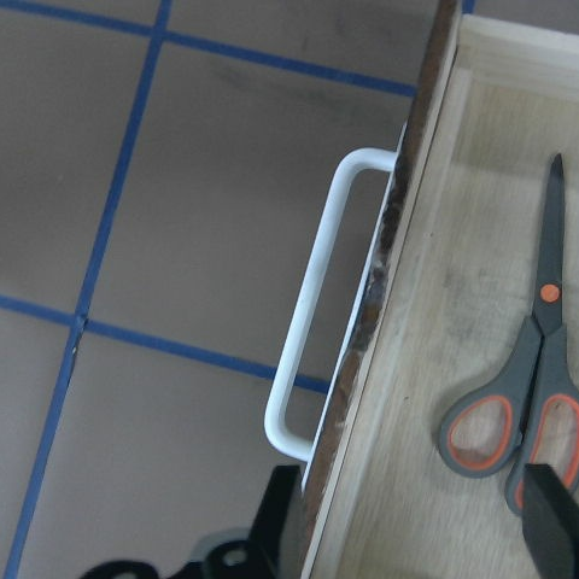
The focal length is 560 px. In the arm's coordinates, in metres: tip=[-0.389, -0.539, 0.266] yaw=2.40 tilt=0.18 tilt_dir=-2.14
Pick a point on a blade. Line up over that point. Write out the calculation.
Blade: pixel (548, 313)
Spot straight below the gripper: (398, 411)
Error right in the picture ≈ 0.082 m
Error up in the picture ≈ 0.054 m
Picture right, in the arm's axes = (cos(yaw), sin(yaw)) = (cos(2.40), sin(2.40)) = (-0.737, 0.675)
Picture up, in the arm's axes = (-sin(yaw), cos(yaw)) = (-0.675, -0.737)
Move = error right × picture right + error up × picture up = 0.082 × (-0.737, 0.675) + 0.054 × (-0.675, -0.737) = (-0.097, 0.016) m
New position = tip + move = (-0.389, -0.539) + (-0.097, 0.016) = (-0.486, -0.523) m
Length of the move = √((-0.097)² + 0.016²) = 0.098 m
Lined up before the move (within 0.02 m)? 0.098 ≥ 0.02, so no
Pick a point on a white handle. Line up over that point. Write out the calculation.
White handle: pixel (379, 159)
Spot straight below the gripper: (398, 411)
Error right in the picture ≈ -0.010 m
Error up in the picture ≈ 0.136 m
Picture right, in the arm's axes = (cos(yaw), sin(yaw)) = (cos(2.40), sin(2.40)) = (-0.737, 0.675)
Picture up, in the arm's axes = (-sin(yaw), cos(yaw)) = (-0.675, -0.737)
Move = error right × picture right + error up × picture up = -0.010 × (-0.737, 0.675) + 0.136 × (-0.675, -0.737) = (-0.084, -0.107) m
New position = tip + move = (-0.389, -0.539) + (-0.084, -0.107) = (-0.473, -0.646) m
Length of the move = √((-0.084)² + (-0.107)²) = 0.136 m
Lined up before the move (within 0.02 m)? 0.136 ≥ 0.02, so no
